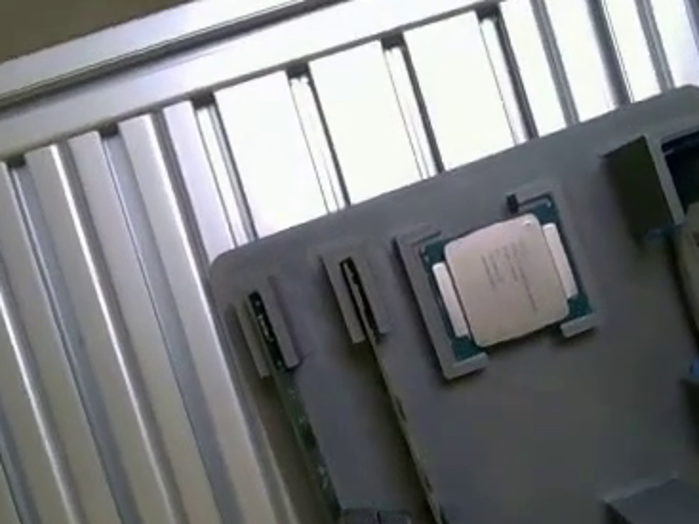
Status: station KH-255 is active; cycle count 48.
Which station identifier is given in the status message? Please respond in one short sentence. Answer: The station identifier is KH-255.
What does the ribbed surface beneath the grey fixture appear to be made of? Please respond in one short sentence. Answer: The ribbed surface appears to be made of metal.
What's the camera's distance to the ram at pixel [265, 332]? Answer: 27.2 centimeters
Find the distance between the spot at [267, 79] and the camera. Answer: 30.6 centimeters
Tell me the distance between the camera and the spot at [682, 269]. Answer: 28.7 centimeters
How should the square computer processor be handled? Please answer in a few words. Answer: Gently, by its edges.
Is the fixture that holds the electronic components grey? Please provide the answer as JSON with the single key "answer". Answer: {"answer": "yes"}
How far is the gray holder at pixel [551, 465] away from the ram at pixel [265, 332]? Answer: 12.5 centimeters
